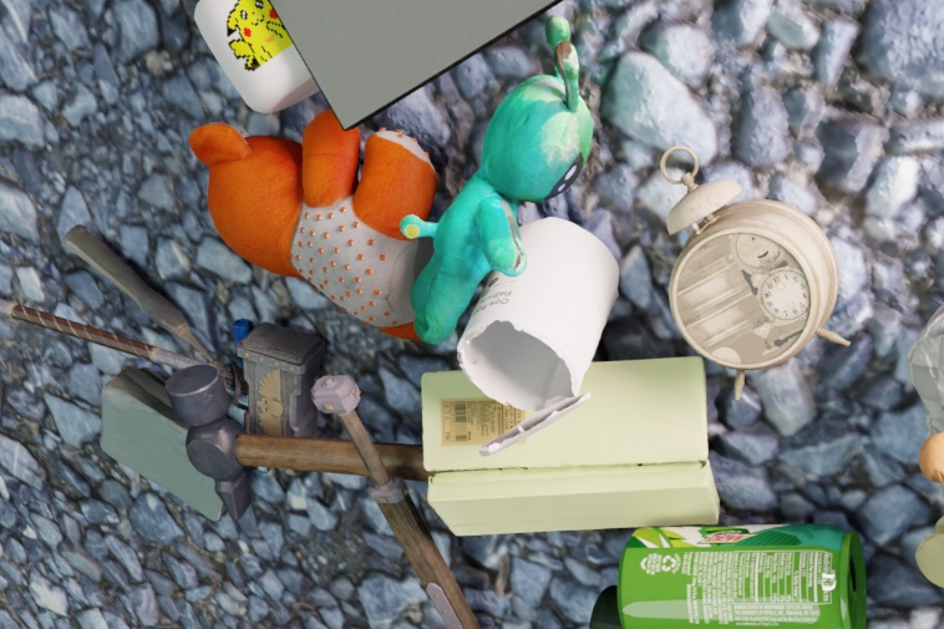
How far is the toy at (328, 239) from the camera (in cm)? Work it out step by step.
Opposite edges: (207, 202), (433, 202)
Real span ≈ 14.7 cm
Apparent span = 433 − 207 = 226 px
Focal length ≈ 1140 px
Distance from the camera = focal length × real span / apparent span = 1140 × 14.7 / 226 = 74.2 cm
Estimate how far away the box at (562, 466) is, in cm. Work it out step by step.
Opposite edges: (422, 451), (708, 436)
Real span ≈ 18.5 cm
Apparent span = √((708 − 422)² + (451 − 436)²) = 286 px
Distance from the camera = focal length × real span / apparent span = 1140 × 18.5 / 286 = 73.7 cm
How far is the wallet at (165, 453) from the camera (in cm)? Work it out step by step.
Opposite edges: (112, 378), (237, 517)
Real span ≈ 16.0 cm
Apparent span = √((237 − 112)² + (517 − 378)²) = 187 px
Distance from the camera = focal length × real span / apparent span = 1140 × 16.0 / 187 = 97.5 cm
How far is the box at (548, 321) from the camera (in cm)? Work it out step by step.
Opposite edges: (554, 217), (490, 455)
Real span ≈ 14.6 cm
Apparent span = √((554 − 490)² + (455 − 217)²) = 246 px
Distance from the camera = focal length × real span / apparent span = 1140 × 14.6 / 246 = 67.7 cm
